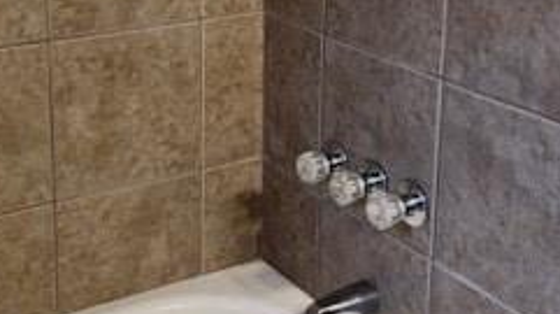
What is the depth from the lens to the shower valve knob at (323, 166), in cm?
167.3
